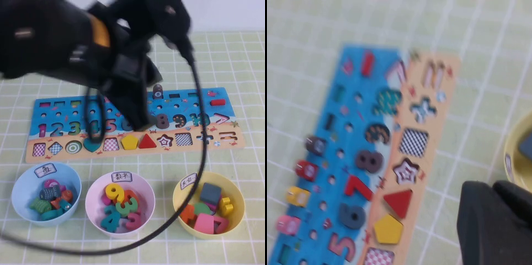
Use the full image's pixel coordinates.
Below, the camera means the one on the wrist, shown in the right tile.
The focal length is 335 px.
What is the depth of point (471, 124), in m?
0.420
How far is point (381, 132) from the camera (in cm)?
46.2
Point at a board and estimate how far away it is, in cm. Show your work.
Location: (352, 143)
Opposite edges: (304, 144), (426, 179)
Size in pixels = √((426 − 304)² + (179 − 144)²) = 127 px
Physical size ≈ 17.5 cm
Distance = focal length × physical size / size in pixels = 335 × 17.5 / 127 = 46.2 cm
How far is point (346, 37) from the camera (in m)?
0.546
